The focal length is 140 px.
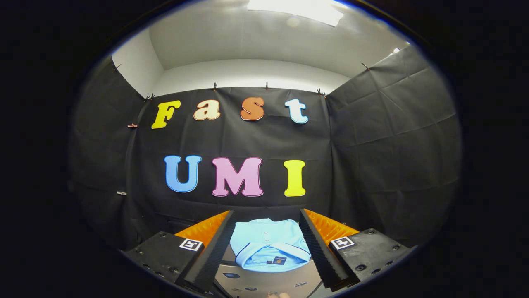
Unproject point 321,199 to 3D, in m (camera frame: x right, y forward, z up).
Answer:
(0.390, 0.897, -0.381)

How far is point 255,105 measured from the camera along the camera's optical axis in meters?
1.071

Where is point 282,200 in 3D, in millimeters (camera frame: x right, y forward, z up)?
(95, 872, -358)

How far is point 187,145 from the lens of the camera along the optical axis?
902mm

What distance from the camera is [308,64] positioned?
6.977 ft

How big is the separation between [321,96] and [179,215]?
5.659ft

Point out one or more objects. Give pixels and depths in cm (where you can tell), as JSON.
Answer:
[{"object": "bright light panel", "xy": [298, 9]}, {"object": "washing machine", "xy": [264, 281]}, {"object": "light blue folded shirt", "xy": [268, 244], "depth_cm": 30.6}]

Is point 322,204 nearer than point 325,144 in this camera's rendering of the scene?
Yes

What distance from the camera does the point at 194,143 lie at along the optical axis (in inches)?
35.96

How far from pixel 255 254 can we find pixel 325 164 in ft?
2.876

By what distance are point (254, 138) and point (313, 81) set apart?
1.931 meters

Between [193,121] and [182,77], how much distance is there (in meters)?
1.757

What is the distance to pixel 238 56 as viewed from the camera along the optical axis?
6.236 feet

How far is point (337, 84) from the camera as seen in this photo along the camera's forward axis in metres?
2.085

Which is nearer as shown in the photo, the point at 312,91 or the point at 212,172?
the point at 212,172

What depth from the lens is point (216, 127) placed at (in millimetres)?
974

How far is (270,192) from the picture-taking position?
880 millimetres

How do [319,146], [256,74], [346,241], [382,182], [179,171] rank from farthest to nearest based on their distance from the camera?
[256,74]
[319,146]
[179,171]
[382,182]
[346,241]
